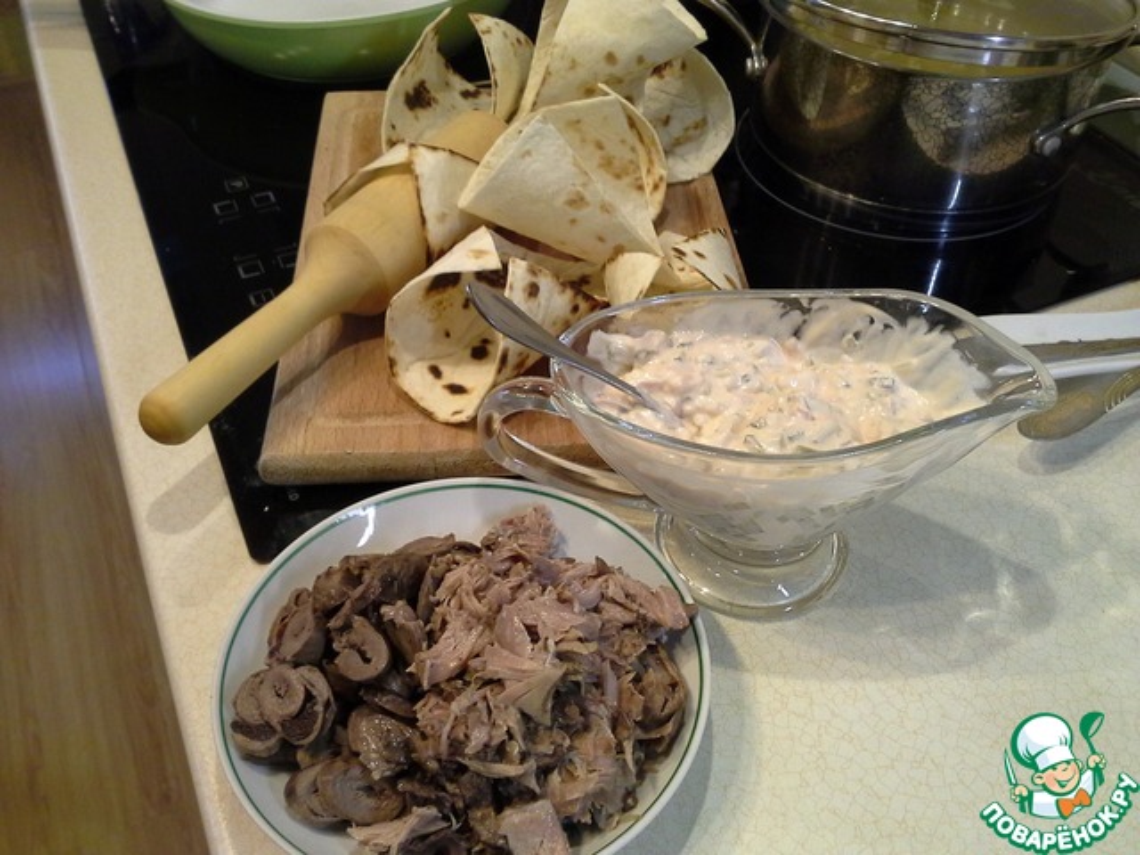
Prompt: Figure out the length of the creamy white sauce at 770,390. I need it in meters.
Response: 0.153 m

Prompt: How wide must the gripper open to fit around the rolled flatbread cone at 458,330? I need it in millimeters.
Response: 86 mm

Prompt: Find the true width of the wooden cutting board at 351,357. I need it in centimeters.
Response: 22.8 cm

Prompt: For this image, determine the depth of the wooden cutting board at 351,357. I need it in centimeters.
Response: 69.4 cm

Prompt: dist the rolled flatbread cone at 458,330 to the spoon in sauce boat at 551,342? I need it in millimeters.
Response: 128 mm

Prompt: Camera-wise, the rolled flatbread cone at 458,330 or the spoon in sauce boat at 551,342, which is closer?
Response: the spoon in sauce boat

